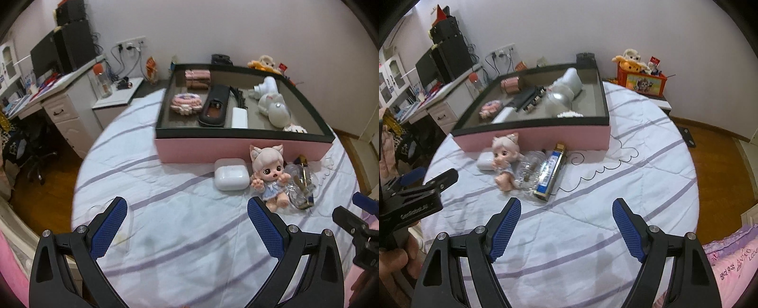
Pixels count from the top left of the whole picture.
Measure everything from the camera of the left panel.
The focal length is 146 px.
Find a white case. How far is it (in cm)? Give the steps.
Location: (231, 174)
Endpoints: (230, 158), (232, 191)
Apparent span = sqrt((232 - 230)**2 + (191 - 158)**2) = 33 px
Real span ~ 4.0 cm
Depth = focal length * real span / apparent span = 146 * 4.0 / 33 = 17.7 cm
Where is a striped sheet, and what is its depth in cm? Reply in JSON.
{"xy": [166, 227], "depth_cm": 14.2}
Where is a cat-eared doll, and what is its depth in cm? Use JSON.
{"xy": [269, 175], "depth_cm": 14.3}
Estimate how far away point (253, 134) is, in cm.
15.1
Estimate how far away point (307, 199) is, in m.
0.13
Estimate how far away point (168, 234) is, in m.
0.14
